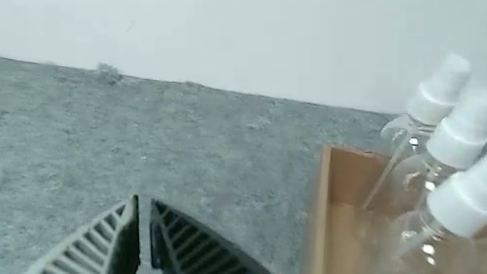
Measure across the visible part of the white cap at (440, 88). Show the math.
True span ≈ 4.2 cm
Opposite edges: (419, 121), (461, 56)
Span in pixels = √((461 − 419)² + (121 − 56)²) = 77 px
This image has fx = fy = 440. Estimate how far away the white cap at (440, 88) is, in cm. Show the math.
Distance from the camera = focal length × true span / span in pixels = 440 × 4.2 / 77 = 24.0 cm
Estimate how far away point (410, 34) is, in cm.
44.5
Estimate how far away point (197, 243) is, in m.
0.108
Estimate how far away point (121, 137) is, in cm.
38.0
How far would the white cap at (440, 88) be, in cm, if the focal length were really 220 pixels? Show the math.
Distance from the camera = focal length × true span / span in pixels = 220 × 4.2 / 77 = 12.0 cm
